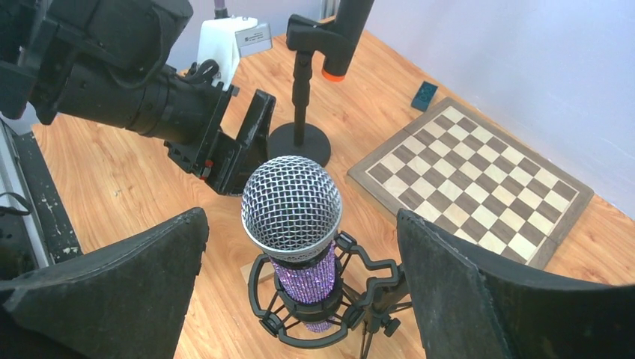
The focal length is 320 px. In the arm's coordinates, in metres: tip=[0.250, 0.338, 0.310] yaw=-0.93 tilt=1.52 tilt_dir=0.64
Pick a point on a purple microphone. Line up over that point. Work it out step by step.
Purple microphone: pixel (292, 198)
Going straight down, the gripper lands at: (301, 216)
Offset right in the image ≈ -0.004 m
Offset up in the image ≈ 0.006 m
Image right, in the arm's axes = (cos(yaw), sin(yaw)) = (cos(-0.93), sin(-0.93)) = (0.598, -0.802)
Image up, in the arm's axes = (-sin(yaw), cos(yaw)) = (0.802, 0.598)
Move = offset right * image right + offset up * image up = -0.004 * (0.598, -0.802) + 0.006 * (0.802, 0.598) = (0.002, 0.007) m
Goal = tip + move = (0.250, 0.338) + (0.002, 0.007) = (0.252, 0.345) m
Length of the move = sqrt(0.002^2 + 0.007^2) = 0.007 m
Lined up already (within 0.02 m)? 0.007 < 0.02, so yes
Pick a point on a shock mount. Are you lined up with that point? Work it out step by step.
Shock mount: pixel (314, 313)
Going straight down, the gripper lands at: (301, 216)
Offset right in the image ≈ 0.014 m
Offset up in the image ≈ -0.012 m
Image right, in the arm's axes = (cos(yaw), sin(yaw)) = (cos(-0.93), sin(-0.93)) = (0.598, -0.802)
Image up, in the arm's axes = (-sin(yaw), cos(yaw)) = (0.802, 0.598)
Move = offset right * image right + offset up * image up = 0.014 * (0.598, -0.802) + (-0.012) * (0.802, 0.598) = (-0.001, -0.018) m
Goal = tip + move = (0.250, 0.338) + (-0.001, -0.018) = (0.249, 0.320) m
Length of the move = sqrt((-0.001)^2 + (-0.018)^2) = 0.018 m
Lined up (within 0.02 m)? 0.018 < 0.02, so yes
